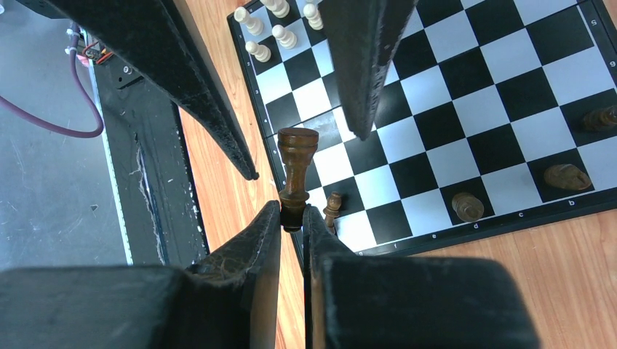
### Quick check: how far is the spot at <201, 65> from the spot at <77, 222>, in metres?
roughly 0.485m

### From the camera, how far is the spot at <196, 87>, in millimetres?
roughly 81mm

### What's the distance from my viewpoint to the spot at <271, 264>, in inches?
roughly 3.9in

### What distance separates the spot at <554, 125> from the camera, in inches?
roughly 8.8in

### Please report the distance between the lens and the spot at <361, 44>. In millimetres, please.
roughly 90mm

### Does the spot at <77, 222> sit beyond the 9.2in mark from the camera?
yes

